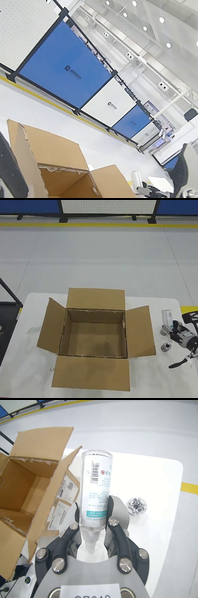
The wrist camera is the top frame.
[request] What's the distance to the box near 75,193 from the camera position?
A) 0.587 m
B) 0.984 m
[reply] A) 0.587 m
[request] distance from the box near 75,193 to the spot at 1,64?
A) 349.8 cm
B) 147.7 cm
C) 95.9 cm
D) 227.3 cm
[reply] D) 227.3 cm
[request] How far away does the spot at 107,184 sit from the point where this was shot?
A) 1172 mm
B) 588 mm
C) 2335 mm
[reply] B) 588 mm
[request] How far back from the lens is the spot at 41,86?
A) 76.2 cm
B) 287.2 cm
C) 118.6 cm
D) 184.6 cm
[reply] B) 287.2 cm
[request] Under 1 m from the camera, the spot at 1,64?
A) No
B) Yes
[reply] A) No
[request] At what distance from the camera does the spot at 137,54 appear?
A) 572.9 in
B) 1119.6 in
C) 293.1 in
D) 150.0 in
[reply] C) 293.1 in
